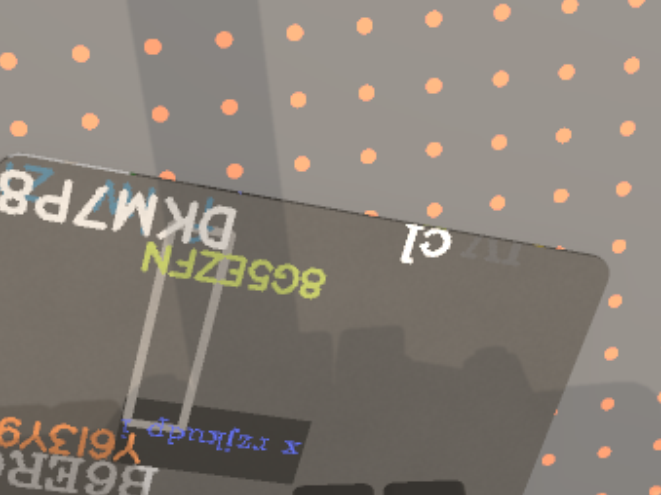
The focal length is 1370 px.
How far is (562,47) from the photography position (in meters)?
0.179

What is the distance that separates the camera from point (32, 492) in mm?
195

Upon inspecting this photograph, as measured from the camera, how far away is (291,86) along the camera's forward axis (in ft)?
0.575

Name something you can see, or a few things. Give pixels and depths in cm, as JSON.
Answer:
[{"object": "card", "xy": [250, 353], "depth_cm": 19.1}]

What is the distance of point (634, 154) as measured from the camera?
18.8 cm

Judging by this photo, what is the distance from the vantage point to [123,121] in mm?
173
